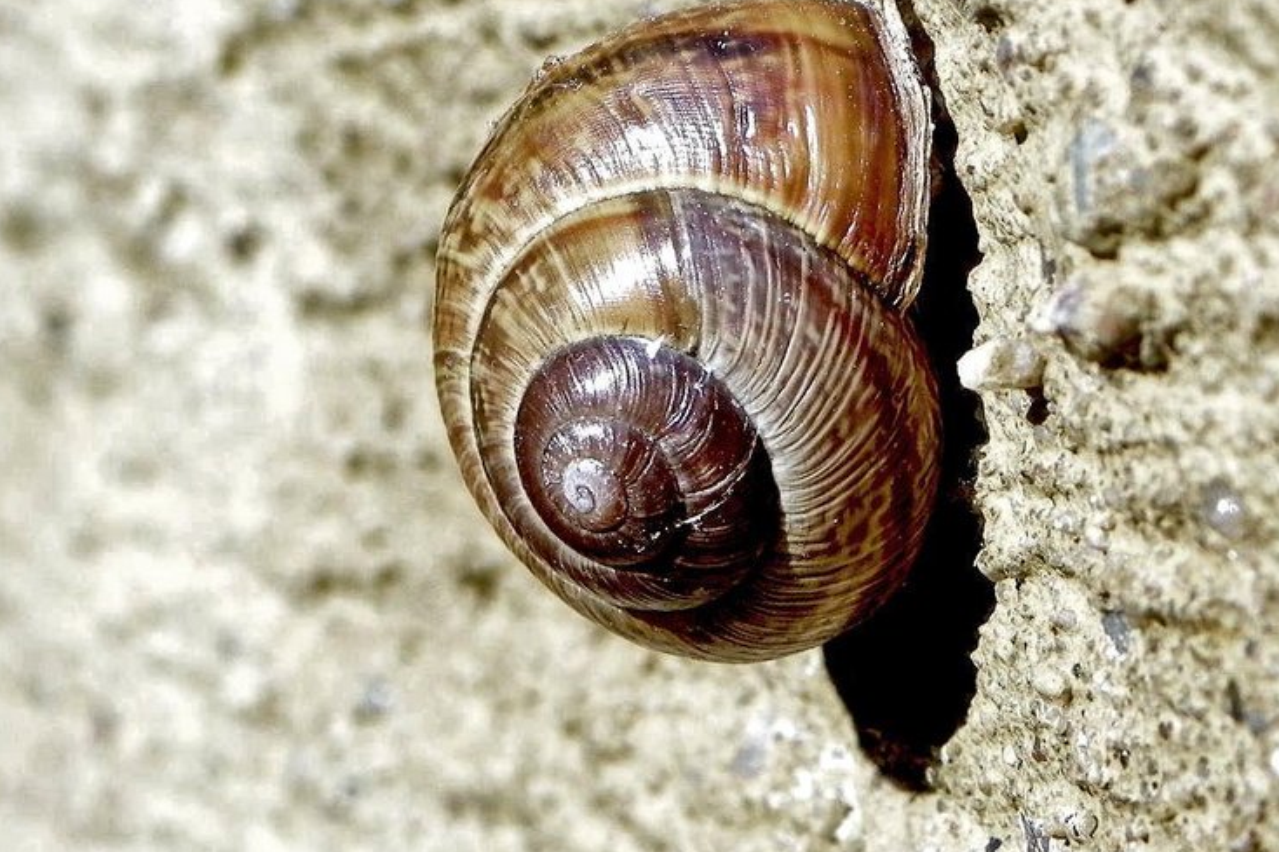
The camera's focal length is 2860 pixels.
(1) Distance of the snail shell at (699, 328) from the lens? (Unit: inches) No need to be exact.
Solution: about 3 inches
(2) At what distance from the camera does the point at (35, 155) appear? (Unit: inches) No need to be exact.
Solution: about 5 inches
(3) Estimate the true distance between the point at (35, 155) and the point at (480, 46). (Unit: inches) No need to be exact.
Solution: about 1 inch
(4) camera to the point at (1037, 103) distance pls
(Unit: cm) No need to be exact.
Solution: about 9 centimeters
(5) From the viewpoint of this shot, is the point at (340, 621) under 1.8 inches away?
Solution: no
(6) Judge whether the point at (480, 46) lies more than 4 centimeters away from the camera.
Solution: yes
